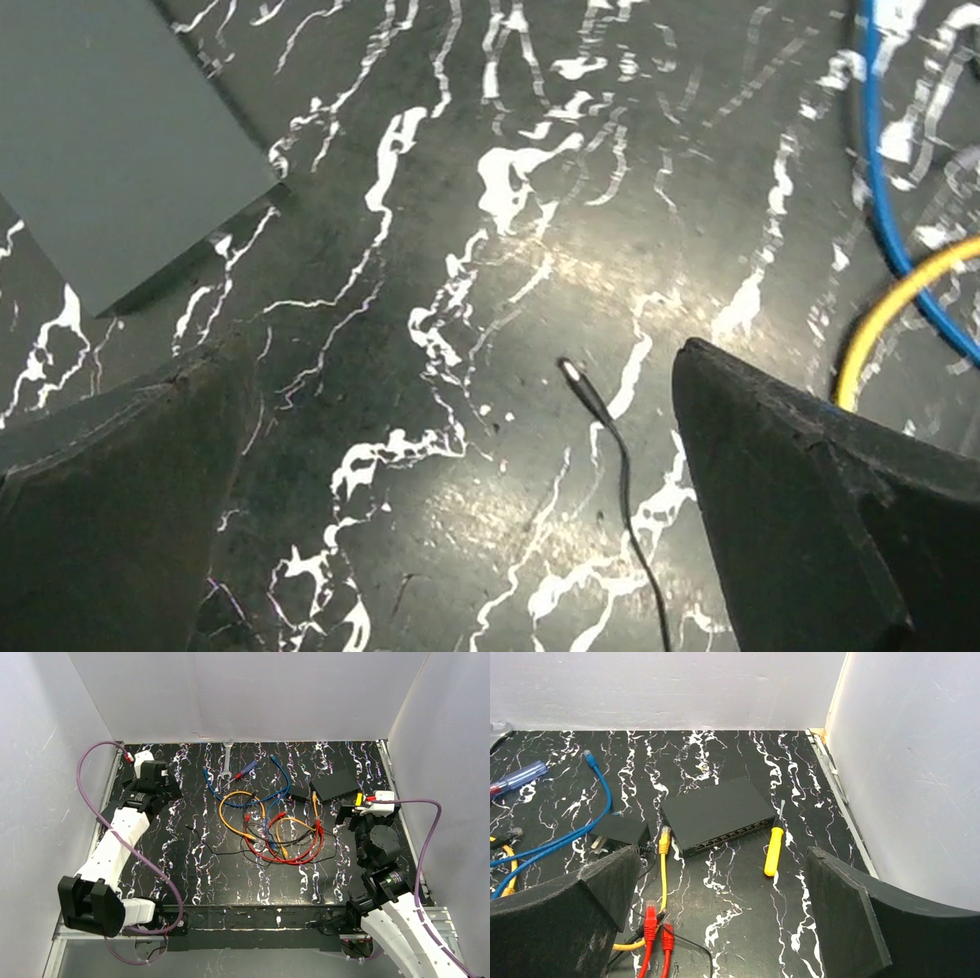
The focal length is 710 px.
Along the tool's pointing axis, how far past the tip is the plain grey-black slab near (78, 97)?
Answer: 16.7 centimetres
Is the plain grey-black slab near (78, 97) left or right of the robot hand?
Answer: Left
